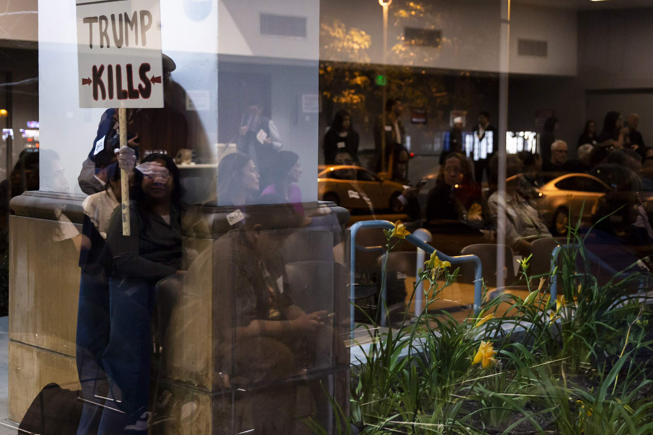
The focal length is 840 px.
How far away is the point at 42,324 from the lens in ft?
12.0

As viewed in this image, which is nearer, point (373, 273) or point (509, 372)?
point (509, 372)

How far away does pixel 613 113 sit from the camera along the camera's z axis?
419 cm

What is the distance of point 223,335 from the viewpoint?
2.98 metres

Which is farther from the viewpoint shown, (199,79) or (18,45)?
(18,45)

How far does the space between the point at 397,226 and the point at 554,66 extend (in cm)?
172

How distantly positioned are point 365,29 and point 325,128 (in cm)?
166

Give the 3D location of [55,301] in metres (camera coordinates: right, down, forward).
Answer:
(-1.14, 0.35, 3.60)

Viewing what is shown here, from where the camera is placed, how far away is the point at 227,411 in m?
3.01

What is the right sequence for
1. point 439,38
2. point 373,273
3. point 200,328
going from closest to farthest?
point 200,328
point 373,273
point 439,38

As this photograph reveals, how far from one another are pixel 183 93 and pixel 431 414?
4.87ft

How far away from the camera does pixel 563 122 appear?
4.42 metres

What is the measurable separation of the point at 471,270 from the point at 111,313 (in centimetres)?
219

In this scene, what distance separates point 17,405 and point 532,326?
90.6 inches

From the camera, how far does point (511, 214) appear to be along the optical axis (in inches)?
194

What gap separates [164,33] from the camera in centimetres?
308

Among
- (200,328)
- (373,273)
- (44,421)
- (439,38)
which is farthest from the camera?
(439,38)

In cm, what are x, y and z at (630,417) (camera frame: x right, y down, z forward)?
(92, 61, 252)

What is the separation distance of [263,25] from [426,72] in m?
2.82

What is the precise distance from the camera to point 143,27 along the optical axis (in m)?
3.10

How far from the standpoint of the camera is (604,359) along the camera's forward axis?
325 cm

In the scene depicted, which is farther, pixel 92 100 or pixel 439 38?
pixel 439 38

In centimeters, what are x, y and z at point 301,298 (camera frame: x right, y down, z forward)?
(-9, 31, 316)
